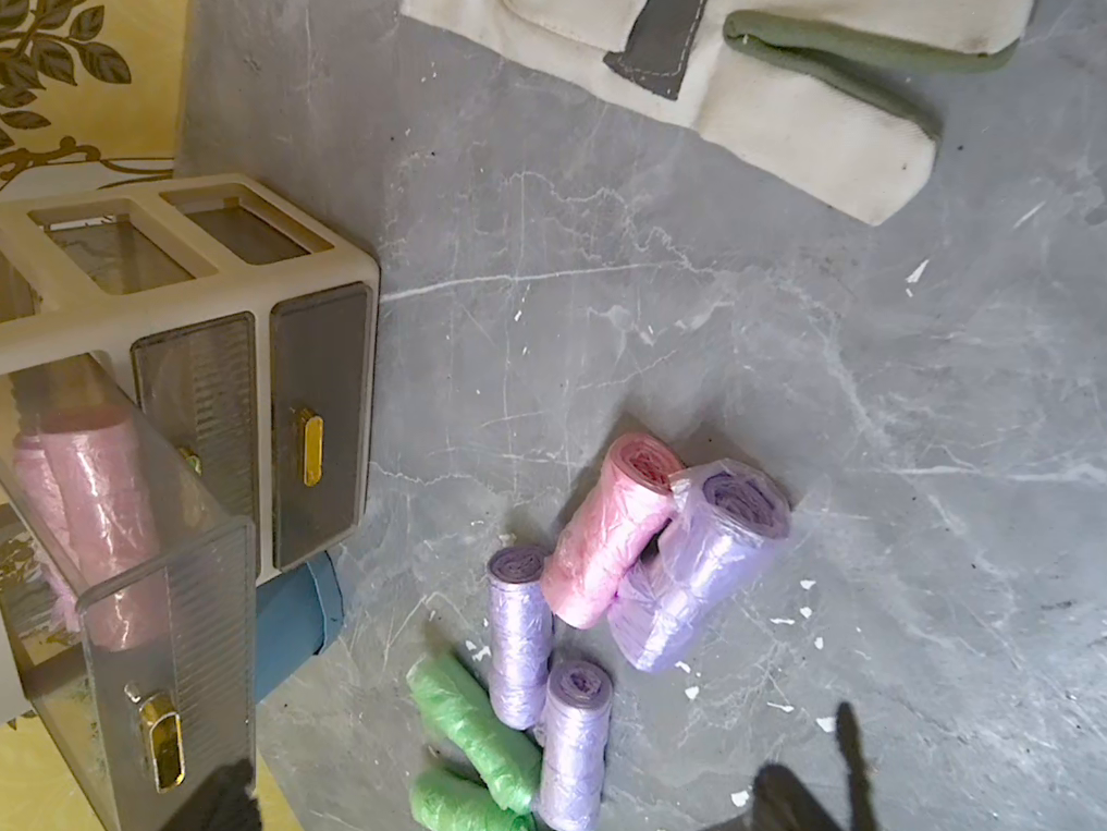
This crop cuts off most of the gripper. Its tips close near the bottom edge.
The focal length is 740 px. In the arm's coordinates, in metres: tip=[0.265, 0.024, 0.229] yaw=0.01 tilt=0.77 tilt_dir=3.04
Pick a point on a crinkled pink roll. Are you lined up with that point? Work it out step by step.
Crinkled pink roll: at (625, 512)
Where the gripper would land, going straight down: (967, 355)
Gap right in the picture ≈ -0.105 m
Gap up in the picture ≈ -0.087 m
Picture right, in the arm's axes = (cos(yaw), sin(yaw)) = (cos(0.01), sin(0.01)) = (1.000, 0.010)
Picture up, in the arm's axes = (-sin(yaw), cos(yaw)) = (-0.010, 1.000)
Move = gap right × picture right + gap up × picture up = -0.105 × (1.000, 0.010) + (-0.087) × (-0.010, 1.000) = (-0.104, -0.088) m
Goal = tip + move = (0.265, 0.024) + (-0.104, -0.088) = (0.161, -0.064) m
Length of the move = √((-0.104)² + (-0.088)²) = 0.136 m
Lined up (within 0.02 m)? 0.136 ≥ 0.02, so no
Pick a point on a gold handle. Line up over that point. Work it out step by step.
Gold handle: at (305, 417)
Where the gripper would land, going straight down: (967, 355)
Gap right in the picture ≈ -0.314 m
Gap up in the picture ≈ -0.102 m
Picture right, in the arm's axes = (cos(yaw), sin(yaw)) = (cos(0.01), sin(0.01)) = (1.000, 0.010)
Picture up, in the arm's axes = (-sin(yaw), cos(yaw)) = (-0.010, 1.000)
Move = gap right × picture right + gap up × picture up = -0.314 × (1.000, 0.010) + (-0.102) × (-0.010, 1.000) = (-0.313, -0.105) m
Goal = tip + move = (0.265, 0.024) + (-0.313, -0.105) = (-0.048, -0.081) m
Length of the move = √((-0.313)² + (-0.105)²) = 0.330 m
Lined up before moving (within 0.02 m)? 0.330 ≥ 0.02, so no
